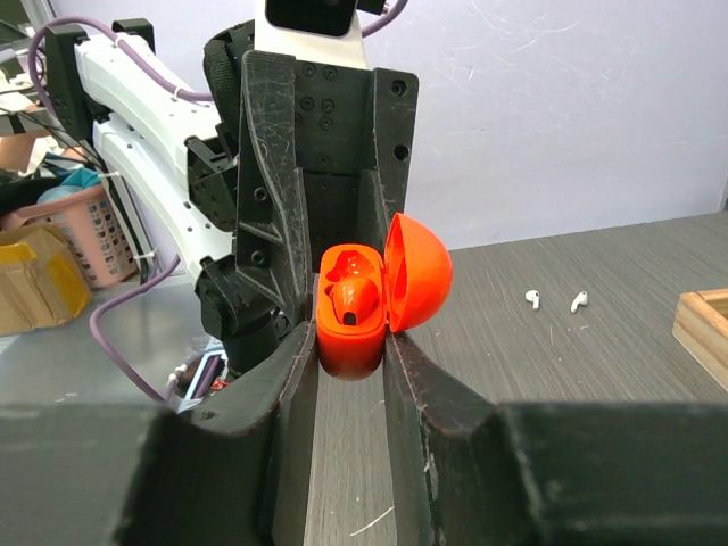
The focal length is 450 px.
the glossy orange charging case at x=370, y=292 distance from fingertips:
24 mm
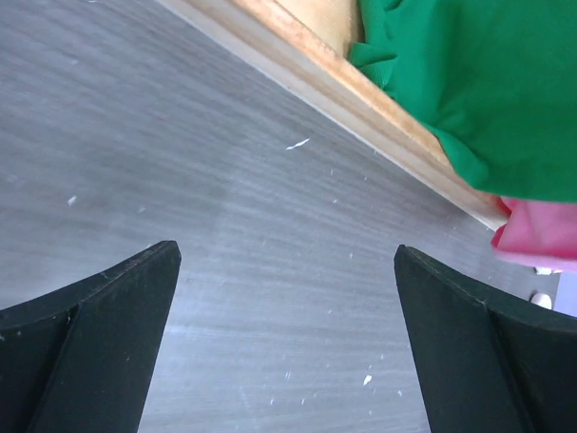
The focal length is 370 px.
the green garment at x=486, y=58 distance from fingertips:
266 mm
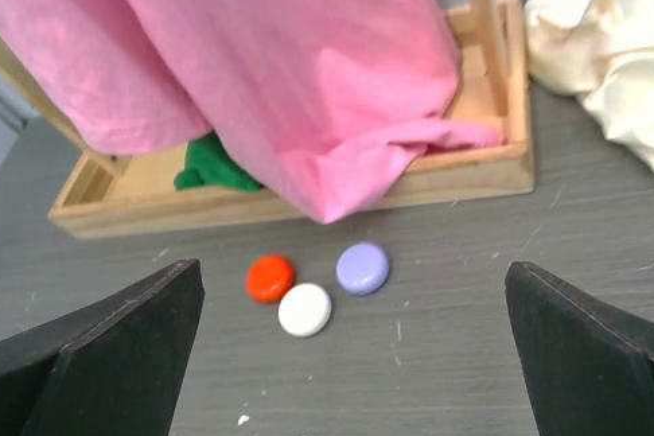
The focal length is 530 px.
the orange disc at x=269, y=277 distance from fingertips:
366 mm
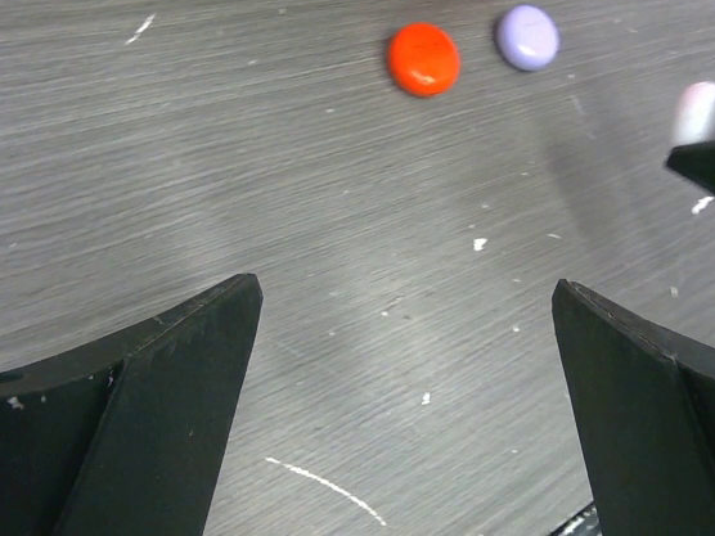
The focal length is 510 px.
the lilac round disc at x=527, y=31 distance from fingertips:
286 mm
